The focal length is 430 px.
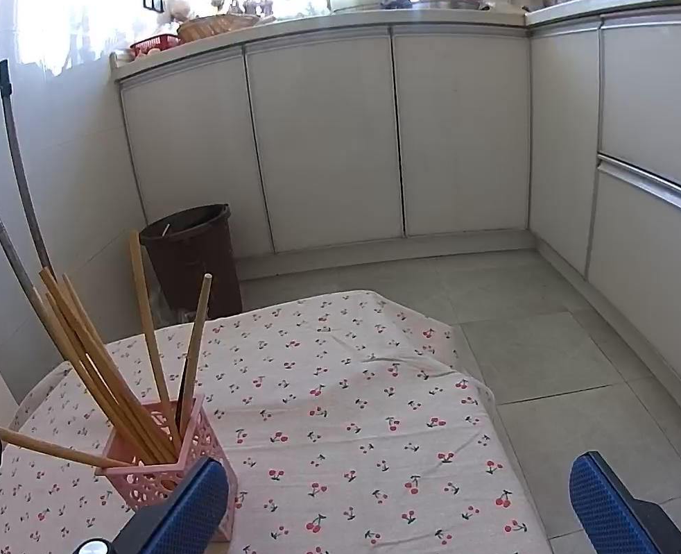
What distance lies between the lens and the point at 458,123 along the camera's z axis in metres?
1.145

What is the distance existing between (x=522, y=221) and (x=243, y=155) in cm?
87.4

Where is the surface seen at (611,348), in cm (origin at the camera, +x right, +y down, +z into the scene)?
(60.7, 14.6, 81.3)

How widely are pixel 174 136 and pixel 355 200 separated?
1.901ft

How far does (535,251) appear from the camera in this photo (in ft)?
4.284

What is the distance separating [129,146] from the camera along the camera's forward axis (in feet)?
3.808

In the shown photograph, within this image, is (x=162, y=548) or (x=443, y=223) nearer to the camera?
(x=162, y=548)

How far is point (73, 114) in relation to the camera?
0.872m

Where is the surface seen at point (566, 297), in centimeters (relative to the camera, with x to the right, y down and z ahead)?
(60.2, 4.1, 103.2)

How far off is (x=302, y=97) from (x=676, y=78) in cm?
91.3

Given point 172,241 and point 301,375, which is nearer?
point 301,375

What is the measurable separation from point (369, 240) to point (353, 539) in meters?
1.084

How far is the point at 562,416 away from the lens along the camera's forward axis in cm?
66.5

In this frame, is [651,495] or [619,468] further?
[619,468]

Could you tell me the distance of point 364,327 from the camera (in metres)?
0.533

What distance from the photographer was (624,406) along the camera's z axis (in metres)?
0.650

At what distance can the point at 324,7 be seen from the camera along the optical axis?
58.79 inches
